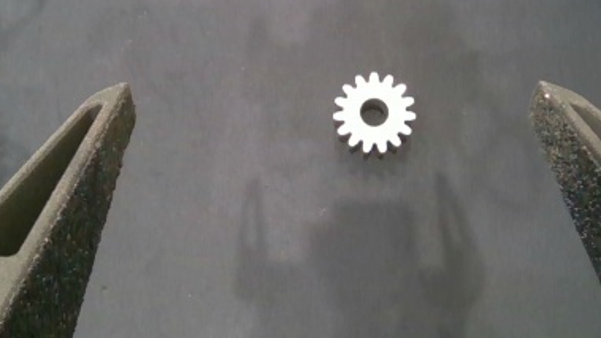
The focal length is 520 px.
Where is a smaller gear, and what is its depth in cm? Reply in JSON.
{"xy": [375, 97], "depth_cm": 27.2}
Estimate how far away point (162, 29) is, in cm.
31.4
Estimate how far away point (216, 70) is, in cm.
30.7
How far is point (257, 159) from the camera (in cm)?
29.7
